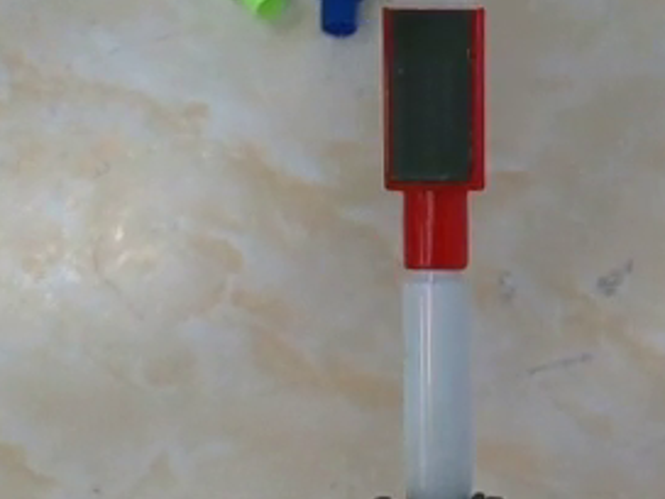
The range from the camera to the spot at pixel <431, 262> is 14.0 centimeters.
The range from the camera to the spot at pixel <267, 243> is 25.9 centimeters.
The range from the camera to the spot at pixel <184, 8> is 27.8 centimeters.
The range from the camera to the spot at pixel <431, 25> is 13.8 centimeters.
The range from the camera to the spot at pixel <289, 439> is 24.6 centimeters.
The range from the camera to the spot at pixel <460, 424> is 14.1 centimeters.
